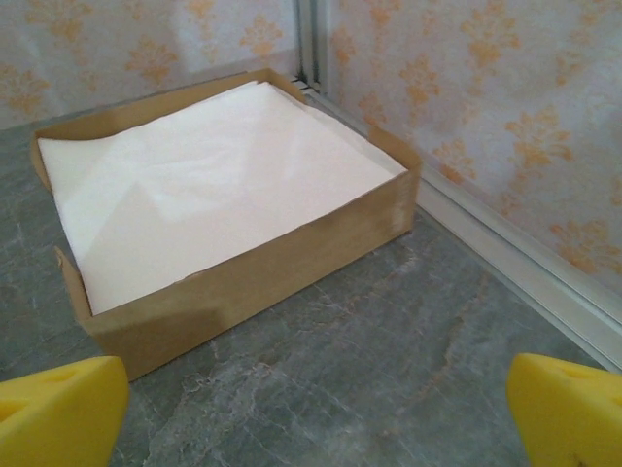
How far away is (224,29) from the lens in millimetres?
472

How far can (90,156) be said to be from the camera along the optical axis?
290mm

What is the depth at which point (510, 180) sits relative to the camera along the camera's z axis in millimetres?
333

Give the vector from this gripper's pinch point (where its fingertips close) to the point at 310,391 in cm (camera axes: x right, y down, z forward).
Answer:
(-0.3, 4.7, 10.0)

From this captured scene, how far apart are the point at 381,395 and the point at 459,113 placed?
0.275 meters

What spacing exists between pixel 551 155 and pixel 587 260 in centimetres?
8.8

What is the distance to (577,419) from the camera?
0.070 m

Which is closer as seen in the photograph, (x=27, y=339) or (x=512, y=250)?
(x=27, y=339)

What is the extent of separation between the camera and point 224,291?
195 millimetres

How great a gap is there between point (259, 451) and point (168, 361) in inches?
2.78

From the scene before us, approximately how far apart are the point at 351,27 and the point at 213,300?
390 millimetres

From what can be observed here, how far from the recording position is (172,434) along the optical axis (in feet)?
0.591

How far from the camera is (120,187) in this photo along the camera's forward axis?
10.51 inches

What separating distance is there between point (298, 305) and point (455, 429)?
0.105 metres

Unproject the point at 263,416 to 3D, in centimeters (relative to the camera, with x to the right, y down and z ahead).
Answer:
(-2.5, 9.1, 18.5)

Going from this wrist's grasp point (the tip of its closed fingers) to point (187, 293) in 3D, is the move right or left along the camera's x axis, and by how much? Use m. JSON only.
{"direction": "left", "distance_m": 0.062}

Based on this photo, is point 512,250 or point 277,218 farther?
point 512,250

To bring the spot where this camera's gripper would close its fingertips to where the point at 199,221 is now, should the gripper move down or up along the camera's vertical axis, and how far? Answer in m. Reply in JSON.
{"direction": "up", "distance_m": 0.041}

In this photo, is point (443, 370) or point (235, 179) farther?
point (235, 179)

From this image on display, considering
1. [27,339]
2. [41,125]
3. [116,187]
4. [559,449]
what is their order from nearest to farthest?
1. [559,449]
2. [27,339]
3. [116,187]
4. [41,125]

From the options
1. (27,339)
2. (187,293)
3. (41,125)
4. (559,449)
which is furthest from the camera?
(41,125)

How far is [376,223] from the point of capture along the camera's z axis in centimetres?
24.2

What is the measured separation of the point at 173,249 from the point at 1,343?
11.6cm

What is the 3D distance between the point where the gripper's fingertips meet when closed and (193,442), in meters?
0.120

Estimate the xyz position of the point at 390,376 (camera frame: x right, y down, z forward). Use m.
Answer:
(0.039, 0.076, 0.198)

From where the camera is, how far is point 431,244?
0.874ft

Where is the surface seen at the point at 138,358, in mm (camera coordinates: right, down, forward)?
(-89, 65, 190)
